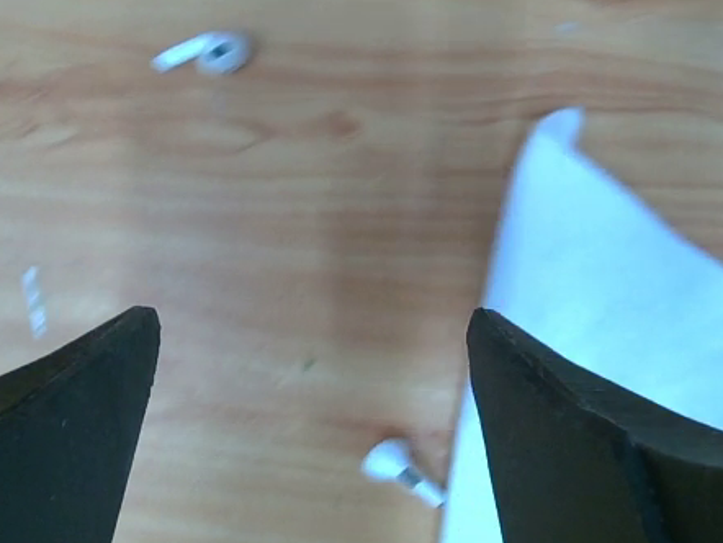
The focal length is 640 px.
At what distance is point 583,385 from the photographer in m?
0.100

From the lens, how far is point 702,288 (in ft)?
0.732

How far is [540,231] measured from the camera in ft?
0.710

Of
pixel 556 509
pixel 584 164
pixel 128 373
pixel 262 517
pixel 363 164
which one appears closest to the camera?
pixel 556 509

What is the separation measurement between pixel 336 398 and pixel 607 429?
6.49 inches

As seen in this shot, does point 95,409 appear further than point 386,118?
No

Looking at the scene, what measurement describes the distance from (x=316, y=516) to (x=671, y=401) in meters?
0.136

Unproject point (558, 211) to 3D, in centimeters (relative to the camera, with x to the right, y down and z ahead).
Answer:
(6.6, -2.0, 21.4)

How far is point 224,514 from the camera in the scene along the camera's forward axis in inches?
9.77

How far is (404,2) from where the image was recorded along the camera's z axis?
0.218 m

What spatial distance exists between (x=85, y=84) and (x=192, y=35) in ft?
0.144

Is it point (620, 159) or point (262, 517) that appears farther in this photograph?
point (262, 517)

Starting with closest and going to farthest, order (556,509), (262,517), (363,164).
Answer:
(556,509) → (363,164) → (262,517)

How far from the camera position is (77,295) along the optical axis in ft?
0.782

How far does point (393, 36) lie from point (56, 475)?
0.583 ft

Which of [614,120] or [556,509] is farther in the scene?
[614,120]

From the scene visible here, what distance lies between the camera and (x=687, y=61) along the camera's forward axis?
21.7cm

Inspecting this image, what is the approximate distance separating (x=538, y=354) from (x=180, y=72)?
17.0 centimetres

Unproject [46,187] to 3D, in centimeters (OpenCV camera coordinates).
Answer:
(-11.8, -3.2, 23.3)

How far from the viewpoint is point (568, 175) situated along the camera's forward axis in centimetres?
20.9

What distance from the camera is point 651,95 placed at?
0.720 ft

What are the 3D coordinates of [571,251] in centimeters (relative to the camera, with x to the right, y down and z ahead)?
(7.1, -0.7, 21.8)

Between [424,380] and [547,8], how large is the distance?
138mm
